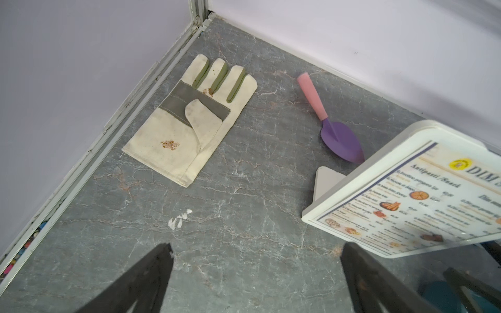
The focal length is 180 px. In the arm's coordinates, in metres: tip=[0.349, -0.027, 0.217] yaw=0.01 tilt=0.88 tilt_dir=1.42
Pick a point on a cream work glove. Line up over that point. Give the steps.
Cream work glove: at (190, 118)
Where the gripper would land: (229, 240)
Gap right in the picture ~ -0.083 m
Gap up in the picture ~ 0.196 m
Picture right, in the arm's axes = (cos(yaw), sin(yaw)) = (cos(0.01), sin(0.01)) = (1.000, 0.010)
Picture up, in the arm's axes = (-sin(yaw), cos(yaw)) = (-0.010, 1.000)
Move = gap right * picture right + gap up * picture up = -0.083 * (1.000, 0.010) + 0.196 * (-0.010, 1.000) = (-0.085, 0.195) m
New position = tip + move = (0.349, -0.027) + (-0.085, 0.195) = (0.264, 0.168) m
Distance to move = sqrt((-0.085)**2 + 0.195**2) = 0.213 m
Lined up already (within 0.02 m)? 0.213 >= 0.02, so no
